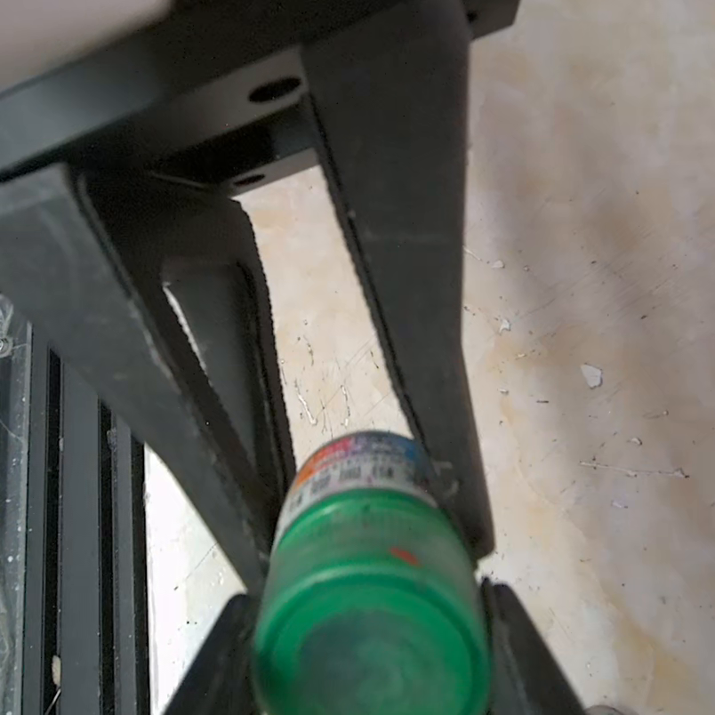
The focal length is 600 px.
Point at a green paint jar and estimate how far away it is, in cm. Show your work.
Location: (369, 641)
Edges: (261, 603), (479, 603)
Size in pixels = 479 - 261 = 218 px
Real size ~ 2.9 cm
Distance from the camera = focal length * real size / size in pixels = 600 * 2.9 / 218 = 8.0 cm
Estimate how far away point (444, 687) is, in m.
0.078
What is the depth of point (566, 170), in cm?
38.8
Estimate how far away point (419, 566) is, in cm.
7.8
